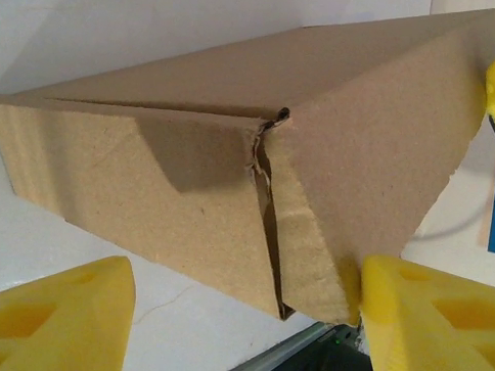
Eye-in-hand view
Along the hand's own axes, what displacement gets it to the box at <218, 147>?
Left by 0.6 centimeters, up by 2.8 centimeters and forward by 1.1 centimeters.
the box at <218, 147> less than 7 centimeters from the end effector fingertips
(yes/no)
Yes.
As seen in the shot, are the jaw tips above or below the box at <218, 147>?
Below.
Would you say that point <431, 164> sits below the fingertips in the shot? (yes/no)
No.
